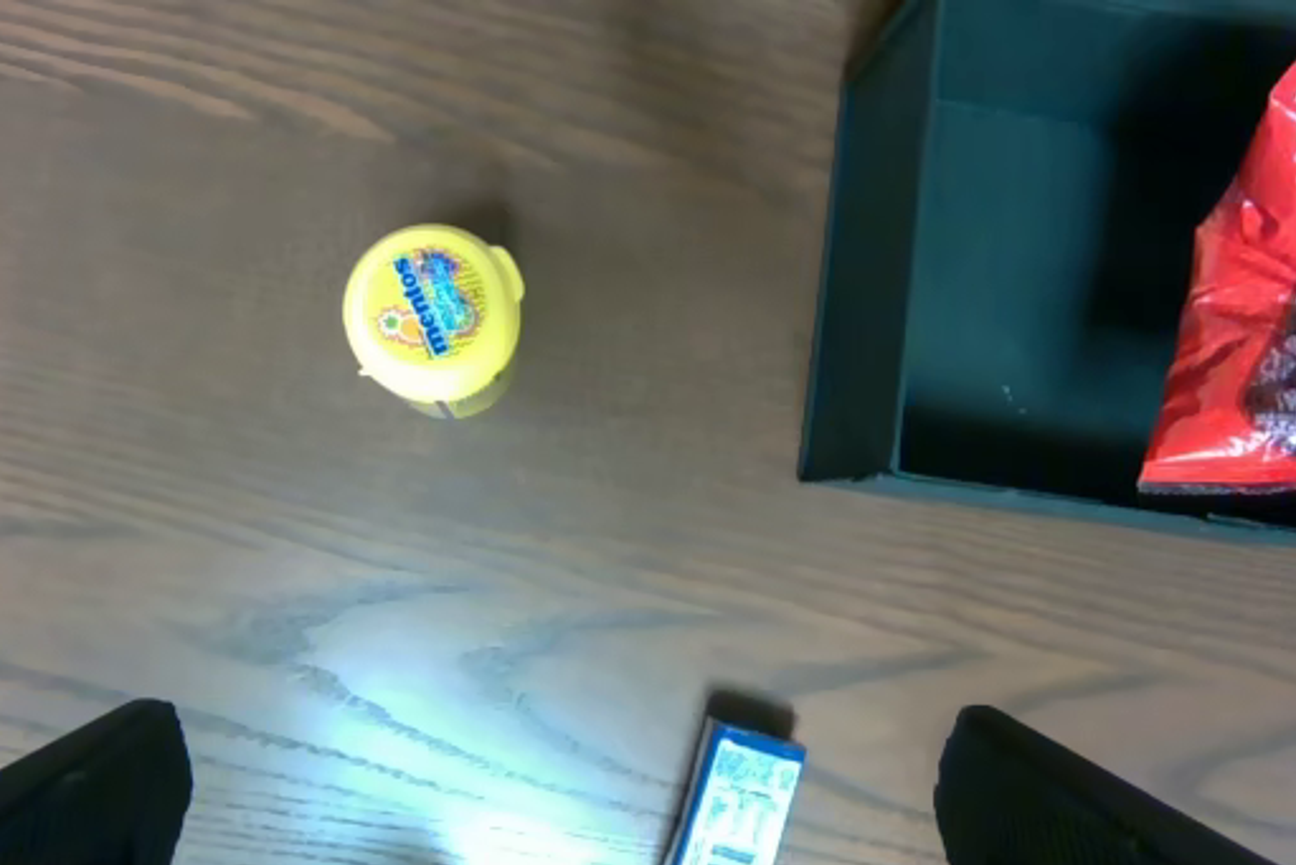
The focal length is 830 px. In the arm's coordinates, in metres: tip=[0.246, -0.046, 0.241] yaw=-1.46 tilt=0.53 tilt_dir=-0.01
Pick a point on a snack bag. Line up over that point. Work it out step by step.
Snack bag: at (1256, 432)
Going straight down, the gripper lands at: (509, 581)
Offset right in the image ≈ 0.235 m
Offset up in the image ≈ 0.054 m
Image right, in the arm's axes = (cos(yaw), sin(yaw)) = (cos(-1.46), sin(-1.46)) = (0.111, -0.994)
Image up, in the arm's axes = (-sin(yaw), cos(yaw)) = (0.994, 0.111)
Move = offset right × image right + offset up × image up = 0.235 × (0.111, -0.994) + 0.054 × (0.994, 0.111) = (0.080, -0.228) m
Goal = tip + move = (0.246, -0.046) + (0.080, -0.228) = (0.326, -0.274) m
Length of the move = √(0.080² + (-0.228)²) = 0.242 m
Lined up before moving (within 0.02 m)? 0.242 ≥ 0.02, so no
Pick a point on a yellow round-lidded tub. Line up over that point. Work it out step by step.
Yellow round-lidded tub: at (434, 287)
Going straight down, the gripper lands at: (509, 581)
Offset right in the image ≈ -0.025 m
Offset up in the image ≈ 0.097 m
Image right, in the arm's axes = (cos(yaw), sin(yaw)) = (cos(-1.46), sin(-1.46)) = (0.111, -0.994)
Image up, in the arm's axes = (-sin(yaw), cos(yaw)) = (0.994, 0.111)
Move = offset right × image right + offset up × image up = -0.025 × (0.111, -0.994) + 0.097 × (0.994, 0.111) = (0.094, 0.036) m
Goal = tip + move = (0.246, -0.046) + (0.094, 0.036) = (0.340, -0.010) m
Length of the move = √(0.094² + 0.036²) = 0.101 m
Lined up before moving (within 0.02 m)? 0.101 ≥ 0.02, so no
